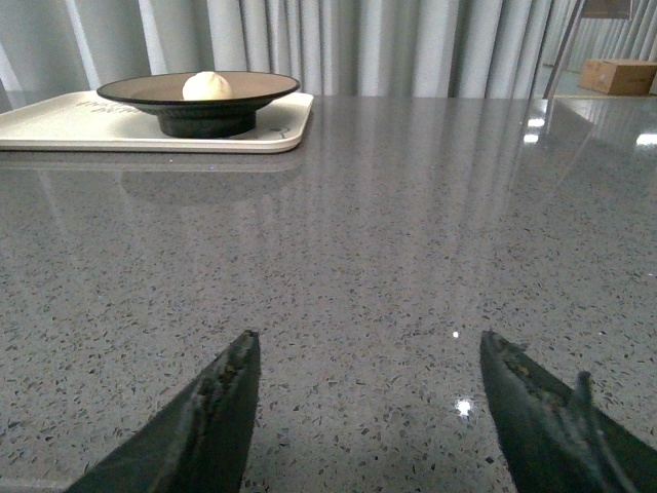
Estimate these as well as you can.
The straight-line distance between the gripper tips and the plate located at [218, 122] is 39.2cm.
